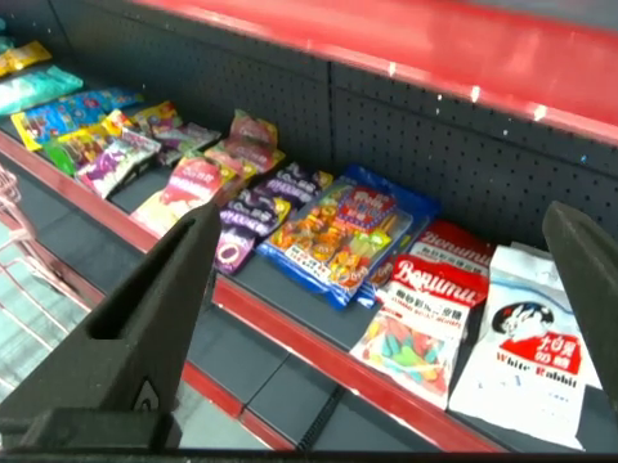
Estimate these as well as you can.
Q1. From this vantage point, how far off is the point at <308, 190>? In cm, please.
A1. The camera is 72.1 centimeters from the point at <308, 190>.

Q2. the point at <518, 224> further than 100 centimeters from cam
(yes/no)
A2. No.

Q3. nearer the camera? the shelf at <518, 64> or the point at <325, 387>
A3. Should be the shelf at <518, 64>.

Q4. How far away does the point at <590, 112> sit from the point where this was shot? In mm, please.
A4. Maybe 170 millimeters.

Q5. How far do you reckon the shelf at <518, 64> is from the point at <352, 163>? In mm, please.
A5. I get 551 millimeters.

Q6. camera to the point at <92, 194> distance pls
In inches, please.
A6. It's about 30.4 inches away.

